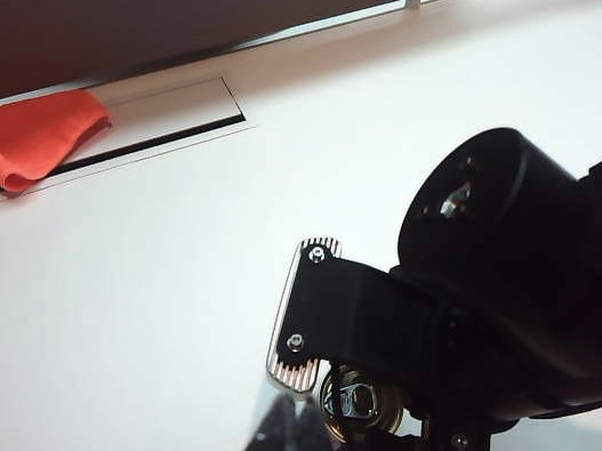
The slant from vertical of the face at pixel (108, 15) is 7 deg.
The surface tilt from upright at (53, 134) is 78 deg.
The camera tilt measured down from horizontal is 52 deg.
